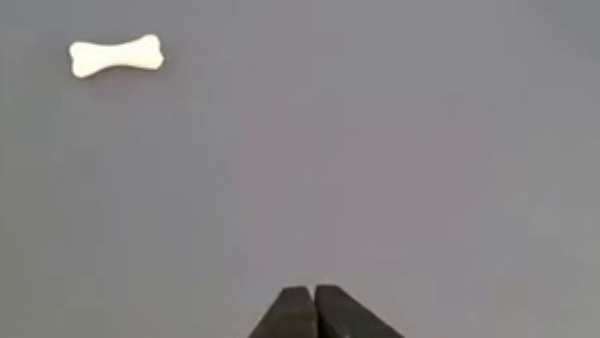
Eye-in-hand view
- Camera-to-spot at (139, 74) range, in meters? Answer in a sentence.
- From the lens, the spot at (139, 74) is about 0.18 m away.
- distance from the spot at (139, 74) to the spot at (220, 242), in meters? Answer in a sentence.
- The actual distance between the spot at (139, 74) and the spot at (220, 242) is close to 0.05 m.
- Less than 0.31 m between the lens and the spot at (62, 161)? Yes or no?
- yes
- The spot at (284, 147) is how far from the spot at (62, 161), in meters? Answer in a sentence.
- The distance separating the spot at (62, 161) and the spot at (284, 147) is roughly 0.07 m.
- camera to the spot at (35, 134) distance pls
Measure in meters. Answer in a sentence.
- The spot at (35, 134) lies at roughly 0.17 m from the camera.
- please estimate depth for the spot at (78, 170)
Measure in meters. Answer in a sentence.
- The distance between the lens and the spot at (78, 170) is 0.18 m.
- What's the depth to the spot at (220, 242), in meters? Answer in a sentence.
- Measured from the camera, the spot at (220, 242) is 0.19 m away.
